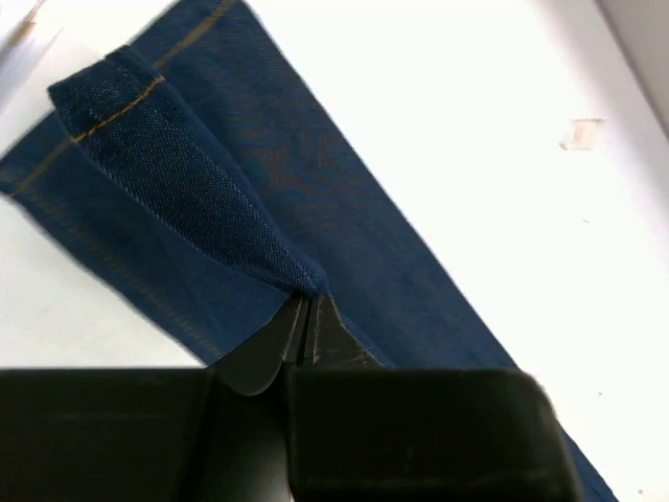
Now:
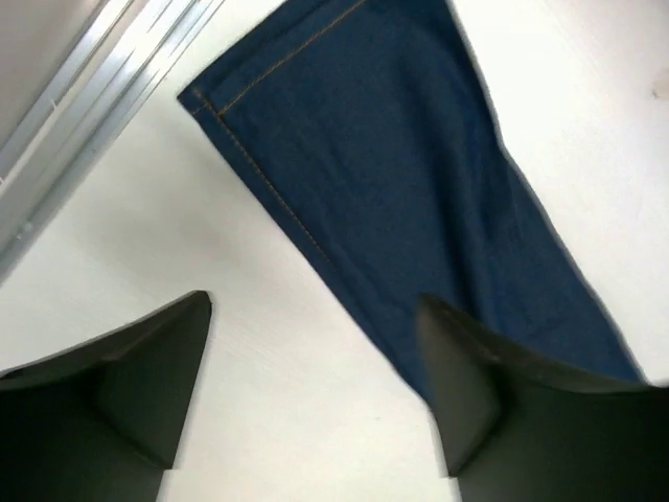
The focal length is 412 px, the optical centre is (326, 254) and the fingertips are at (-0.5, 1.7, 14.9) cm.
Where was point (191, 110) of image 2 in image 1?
[9, 194]
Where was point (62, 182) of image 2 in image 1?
out of view
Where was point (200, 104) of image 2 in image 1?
[16, 187]
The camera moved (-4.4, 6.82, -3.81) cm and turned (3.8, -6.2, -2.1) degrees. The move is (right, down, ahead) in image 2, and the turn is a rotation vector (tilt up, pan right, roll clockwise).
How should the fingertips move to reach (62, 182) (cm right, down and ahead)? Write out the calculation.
In image 1: out of view, so can't triangulate
Estimated depth: about 27.6 cm
Right of the camera: about -18.0 cm
Down from the camera: about -4.9 cm
Offset = (right, down, depth) - fingertips = (-18.0, -4.9, 27.6) - (-0.5, 1.7, 14.9) = (-17.5, -6.6, 12.7) cm
Between the fingers? no
